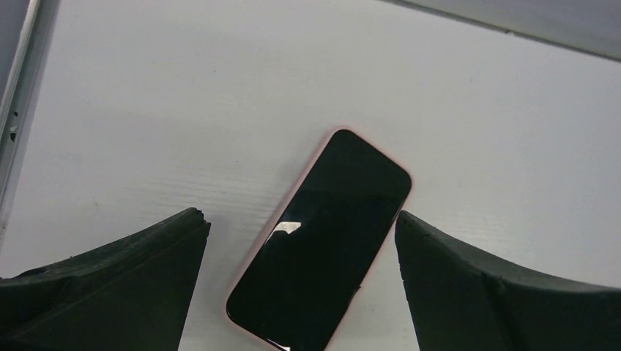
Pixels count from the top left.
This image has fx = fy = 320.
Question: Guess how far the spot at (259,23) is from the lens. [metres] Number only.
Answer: 0.235

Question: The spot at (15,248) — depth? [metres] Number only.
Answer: 0.179

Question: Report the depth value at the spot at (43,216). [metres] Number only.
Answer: 0.184

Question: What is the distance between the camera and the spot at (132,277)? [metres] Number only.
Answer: 0.089

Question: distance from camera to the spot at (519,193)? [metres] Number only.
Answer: 0.266

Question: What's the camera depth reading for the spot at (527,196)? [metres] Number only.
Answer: 0.267

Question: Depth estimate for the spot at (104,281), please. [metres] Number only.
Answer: 0.077

